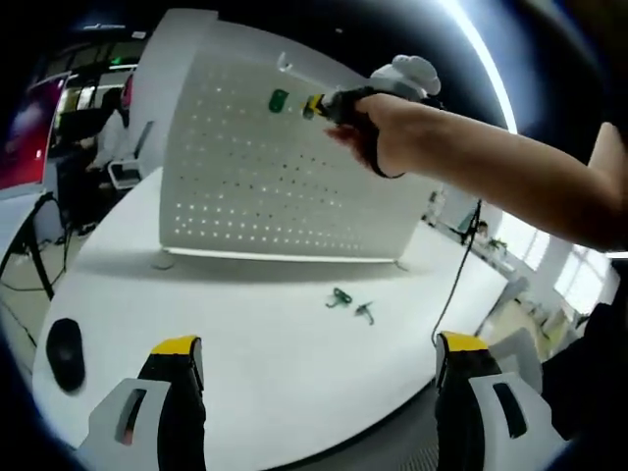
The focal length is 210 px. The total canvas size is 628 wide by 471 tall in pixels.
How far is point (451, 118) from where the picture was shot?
4.23 inches

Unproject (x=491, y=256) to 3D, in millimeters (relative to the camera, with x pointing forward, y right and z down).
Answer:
(2485, 2790, 262)

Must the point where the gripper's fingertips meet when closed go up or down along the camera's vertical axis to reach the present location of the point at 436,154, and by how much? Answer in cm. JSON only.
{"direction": "up", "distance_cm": 11.0}

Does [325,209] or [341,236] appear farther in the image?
[341,236]

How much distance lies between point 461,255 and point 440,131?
5.090 feet

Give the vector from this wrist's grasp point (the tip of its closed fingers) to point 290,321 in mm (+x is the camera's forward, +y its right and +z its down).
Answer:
(190, -40, 79)

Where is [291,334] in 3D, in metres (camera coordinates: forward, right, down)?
(0.290, -0.038, 0.141)

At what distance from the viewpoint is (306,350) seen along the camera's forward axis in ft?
0.888

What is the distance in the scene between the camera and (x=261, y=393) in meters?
0.186

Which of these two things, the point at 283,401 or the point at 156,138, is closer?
the point at 283,401

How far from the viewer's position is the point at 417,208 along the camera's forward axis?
2.007ft

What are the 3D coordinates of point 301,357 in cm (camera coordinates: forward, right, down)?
(25.7, -2.2, 16.3)

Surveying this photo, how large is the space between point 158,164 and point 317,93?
2573 millimetres

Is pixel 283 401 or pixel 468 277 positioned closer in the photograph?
pixel 283 401

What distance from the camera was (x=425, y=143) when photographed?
4.84 inches

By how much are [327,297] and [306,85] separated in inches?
15.89

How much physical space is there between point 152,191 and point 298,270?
585 millimetres

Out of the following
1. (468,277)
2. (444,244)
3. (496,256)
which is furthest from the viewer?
(496,256)

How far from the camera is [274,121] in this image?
1.025 ft

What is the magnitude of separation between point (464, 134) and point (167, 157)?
1.265ft

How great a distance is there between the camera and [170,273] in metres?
0.296

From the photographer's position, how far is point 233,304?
30.0cm

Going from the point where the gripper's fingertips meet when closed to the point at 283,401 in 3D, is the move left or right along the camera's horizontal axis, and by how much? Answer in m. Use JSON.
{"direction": "left", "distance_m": 0.037}

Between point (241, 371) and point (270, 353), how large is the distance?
50mm

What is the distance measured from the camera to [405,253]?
2.699 ft

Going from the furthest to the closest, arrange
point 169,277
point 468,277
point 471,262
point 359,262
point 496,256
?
point 496,256, point 471,262, point 468,277, point 359,262, point 169,277

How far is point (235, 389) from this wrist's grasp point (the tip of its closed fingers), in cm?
16.0
